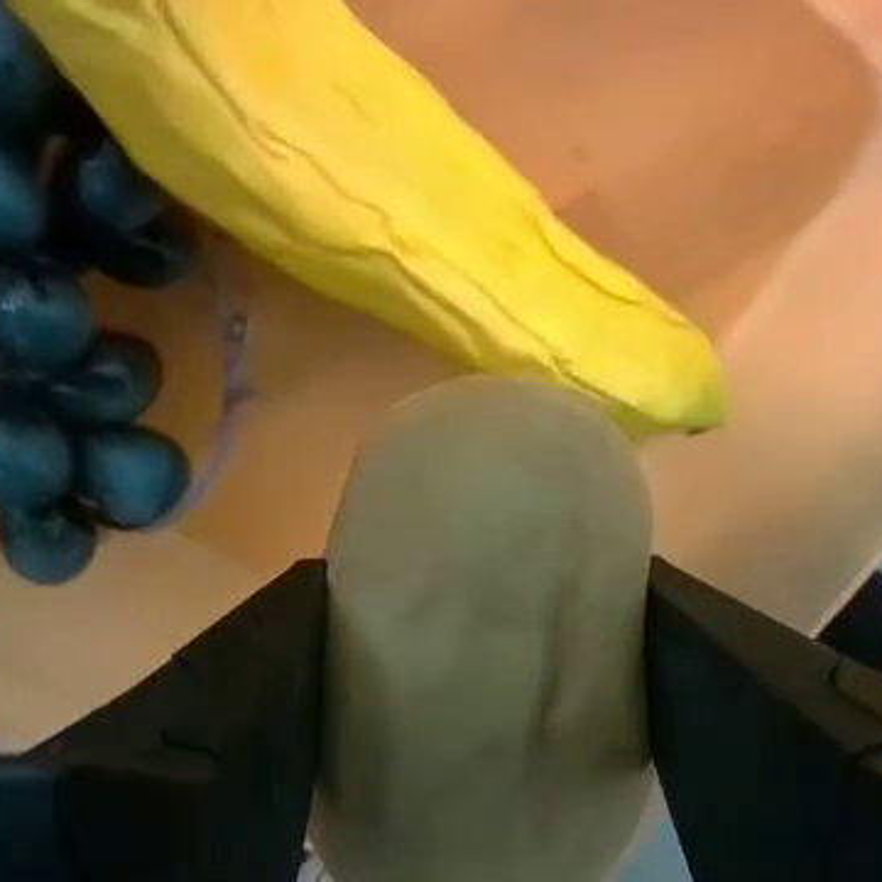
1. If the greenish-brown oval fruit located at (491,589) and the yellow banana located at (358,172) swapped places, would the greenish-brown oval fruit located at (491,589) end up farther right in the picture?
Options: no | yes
no
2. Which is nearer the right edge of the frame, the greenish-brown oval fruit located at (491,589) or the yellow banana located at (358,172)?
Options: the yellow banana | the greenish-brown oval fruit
the greenish-brown oval fruit
